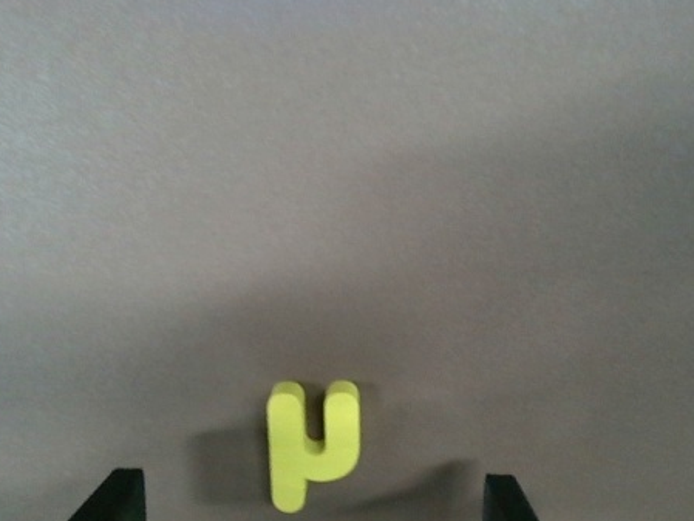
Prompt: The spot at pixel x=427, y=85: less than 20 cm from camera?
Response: Yep.

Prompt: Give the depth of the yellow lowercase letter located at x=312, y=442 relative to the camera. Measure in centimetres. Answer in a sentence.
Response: It's roughly 15.6 cm from the lens.

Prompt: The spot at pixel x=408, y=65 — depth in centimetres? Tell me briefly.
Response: Approximately 14.1 cm.

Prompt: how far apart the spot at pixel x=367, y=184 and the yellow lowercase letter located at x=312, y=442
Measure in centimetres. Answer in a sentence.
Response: I'd say 6.8 cm.

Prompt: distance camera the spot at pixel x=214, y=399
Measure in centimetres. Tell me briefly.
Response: Roughly 15.7 cm from the viewpoint.

